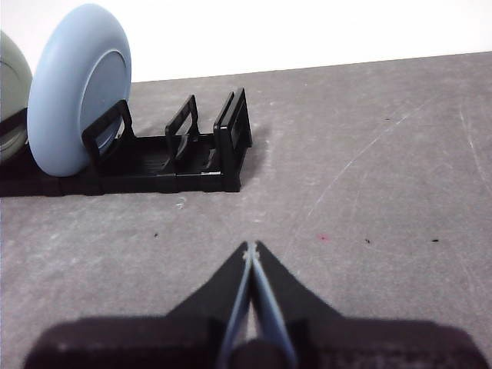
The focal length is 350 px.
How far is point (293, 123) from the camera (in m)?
0.52
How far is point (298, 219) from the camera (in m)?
0.33
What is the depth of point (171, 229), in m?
0.34
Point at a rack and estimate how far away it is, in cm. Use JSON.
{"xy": [170, 163], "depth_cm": 39.8}
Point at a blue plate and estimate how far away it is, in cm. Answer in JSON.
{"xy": [82, 76], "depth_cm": 34.0}
